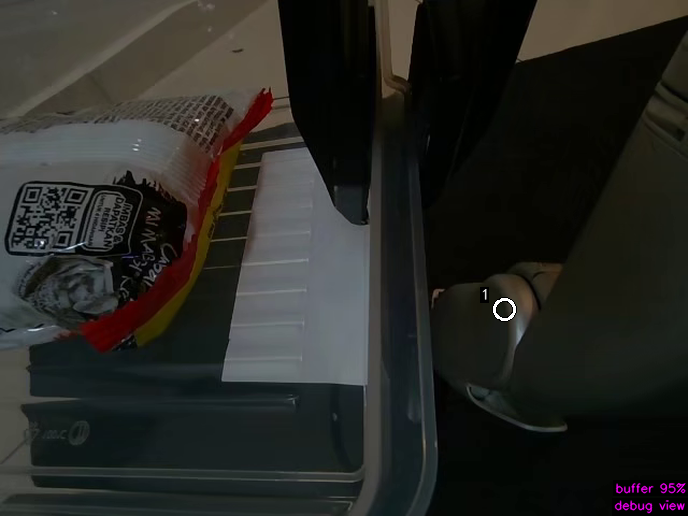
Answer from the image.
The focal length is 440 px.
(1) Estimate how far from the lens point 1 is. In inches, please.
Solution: 11
